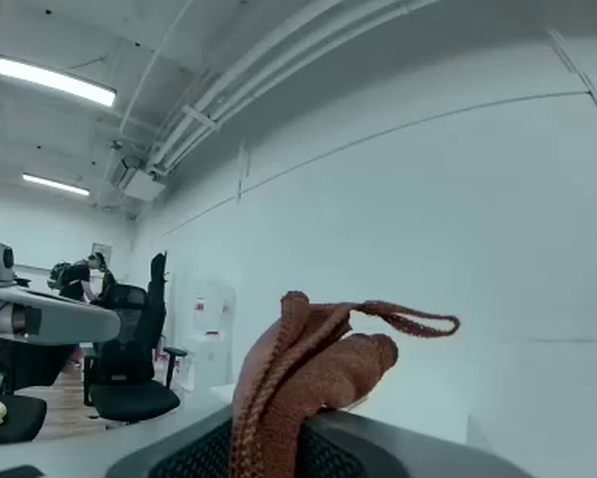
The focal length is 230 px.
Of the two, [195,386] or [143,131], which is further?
[143,131]

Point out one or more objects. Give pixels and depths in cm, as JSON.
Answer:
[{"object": "cloth", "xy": [288, 397], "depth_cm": 7.3}]

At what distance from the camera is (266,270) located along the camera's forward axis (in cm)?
168.2

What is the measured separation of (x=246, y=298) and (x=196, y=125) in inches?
72.27

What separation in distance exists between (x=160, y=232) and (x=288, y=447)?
4.195m

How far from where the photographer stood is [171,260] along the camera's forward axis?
9.736 feet

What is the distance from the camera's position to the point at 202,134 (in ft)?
7.552

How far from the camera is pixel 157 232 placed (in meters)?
3.711

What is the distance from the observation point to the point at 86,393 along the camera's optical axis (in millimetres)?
890

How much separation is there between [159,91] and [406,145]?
268.8 cm

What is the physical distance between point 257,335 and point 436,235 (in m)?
1.276

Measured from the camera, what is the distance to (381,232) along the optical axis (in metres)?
1.219

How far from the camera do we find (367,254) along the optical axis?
1.234 m

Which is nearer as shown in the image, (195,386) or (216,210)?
(195,386)

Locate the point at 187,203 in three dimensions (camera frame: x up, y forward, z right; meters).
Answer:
(0.539, 3.083, -1.519)

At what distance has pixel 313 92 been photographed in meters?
1.969

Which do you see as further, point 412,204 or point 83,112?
point 83,112

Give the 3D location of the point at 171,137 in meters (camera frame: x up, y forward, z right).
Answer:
(1.150, 2.325, -1.330)
